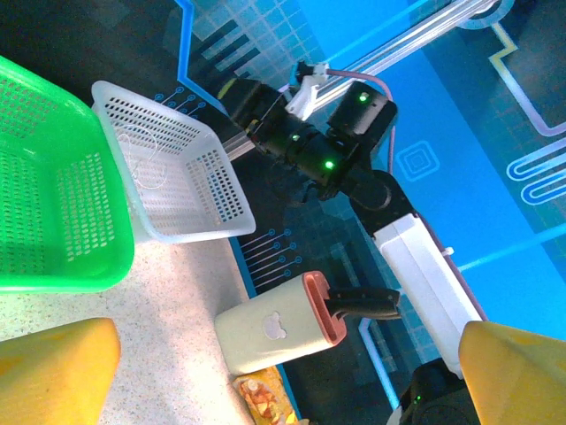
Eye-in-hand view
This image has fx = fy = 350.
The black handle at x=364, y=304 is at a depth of 60 cm.
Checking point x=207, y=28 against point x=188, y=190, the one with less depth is point x=207, y=28.
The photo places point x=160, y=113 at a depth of 63 cm.
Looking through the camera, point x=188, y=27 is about 57 cm away.
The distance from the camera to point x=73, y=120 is 45 cm.
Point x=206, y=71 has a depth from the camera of 67 cm.
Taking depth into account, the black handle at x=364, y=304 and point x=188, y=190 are 44 cm apart.
